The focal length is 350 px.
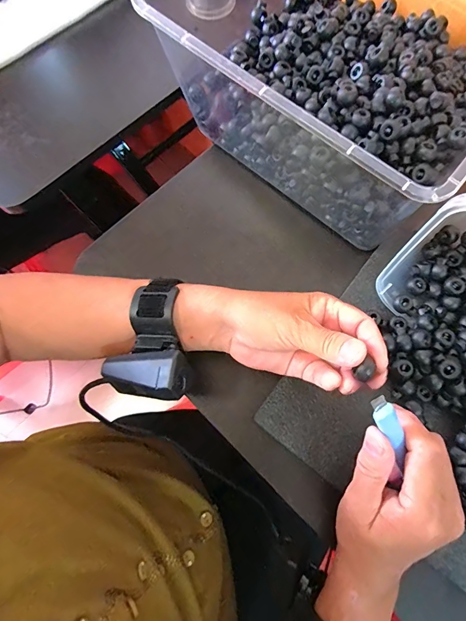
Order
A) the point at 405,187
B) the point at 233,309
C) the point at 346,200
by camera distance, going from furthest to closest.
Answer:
the point at 346,200, the point at 233,309, the point at 405,187

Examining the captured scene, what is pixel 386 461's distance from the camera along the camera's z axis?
217mm

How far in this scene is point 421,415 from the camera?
11.22 inches

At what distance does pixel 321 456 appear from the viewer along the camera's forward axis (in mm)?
298

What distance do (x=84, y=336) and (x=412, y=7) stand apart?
51.5 cm

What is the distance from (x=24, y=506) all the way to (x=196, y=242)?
252 mm

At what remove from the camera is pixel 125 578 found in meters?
0.279

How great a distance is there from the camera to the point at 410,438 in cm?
22.0

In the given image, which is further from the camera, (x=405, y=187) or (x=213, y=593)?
(x=213, y=593)

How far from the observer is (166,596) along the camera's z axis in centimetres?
30.7

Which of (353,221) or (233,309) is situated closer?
(233,309)

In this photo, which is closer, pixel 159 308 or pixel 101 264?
pixel 159 308

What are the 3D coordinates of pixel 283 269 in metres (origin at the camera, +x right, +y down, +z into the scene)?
(0.055, -0.045, 0.361)

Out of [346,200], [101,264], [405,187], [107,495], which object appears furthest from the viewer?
[101,264]

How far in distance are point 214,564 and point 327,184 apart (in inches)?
14.98

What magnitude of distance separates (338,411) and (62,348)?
244 millimetres

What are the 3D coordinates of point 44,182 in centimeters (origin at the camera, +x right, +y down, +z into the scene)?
(-20.2, -14.2, 40.4)

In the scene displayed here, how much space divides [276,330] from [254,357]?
0.042 metres

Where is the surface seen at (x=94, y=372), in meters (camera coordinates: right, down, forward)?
(-0.399, 0.177, 1.109)

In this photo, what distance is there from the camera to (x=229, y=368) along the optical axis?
0.332m

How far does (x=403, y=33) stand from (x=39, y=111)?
429 millimetres

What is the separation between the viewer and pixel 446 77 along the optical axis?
0.309 meters

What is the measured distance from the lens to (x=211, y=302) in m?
0.277
